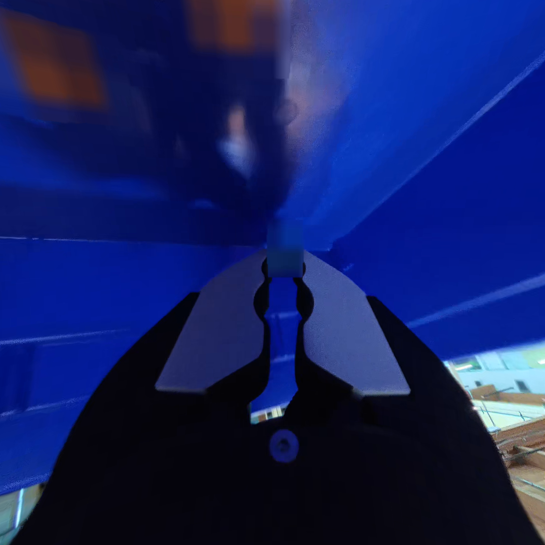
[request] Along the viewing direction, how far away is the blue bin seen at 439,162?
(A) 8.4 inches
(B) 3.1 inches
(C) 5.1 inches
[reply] (C) 5.1 inches
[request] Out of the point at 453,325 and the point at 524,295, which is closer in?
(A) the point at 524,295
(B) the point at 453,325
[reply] (A) the point at 524,295
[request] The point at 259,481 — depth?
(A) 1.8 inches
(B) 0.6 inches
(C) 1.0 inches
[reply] (A) 1.8 inches
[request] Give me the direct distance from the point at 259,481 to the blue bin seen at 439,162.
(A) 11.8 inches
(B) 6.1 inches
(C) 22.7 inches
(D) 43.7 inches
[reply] (B) 6.1 inches
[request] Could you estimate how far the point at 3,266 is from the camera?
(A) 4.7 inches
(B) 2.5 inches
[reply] (A) 4.7 inches
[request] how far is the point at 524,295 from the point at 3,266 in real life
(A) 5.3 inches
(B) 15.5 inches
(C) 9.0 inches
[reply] (C) 9.0 inches
